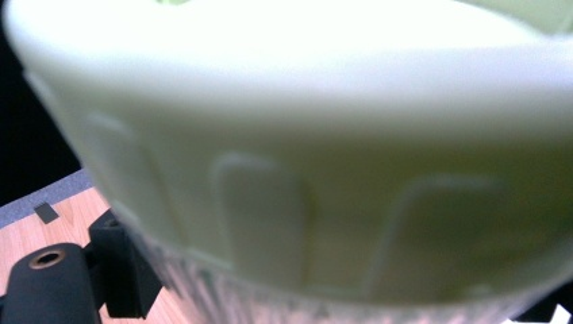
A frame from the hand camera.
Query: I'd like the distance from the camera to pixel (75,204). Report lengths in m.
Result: In this image, the depth of pixel (75,204) is roughly 0.499 meters.
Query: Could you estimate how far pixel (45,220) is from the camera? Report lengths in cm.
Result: Measured from the camera, pixel (45,220) is 47.2 centimeters away.
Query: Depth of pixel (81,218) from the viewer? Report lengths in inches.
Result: From the viewpoint of this photo, pixel (81,218) is 18.8 inches away.
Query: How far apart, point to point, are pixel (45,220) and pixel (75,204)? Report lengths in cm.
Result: distance from pixel (45,220) to pixel (75,204) is roughly 4.5 centimeters
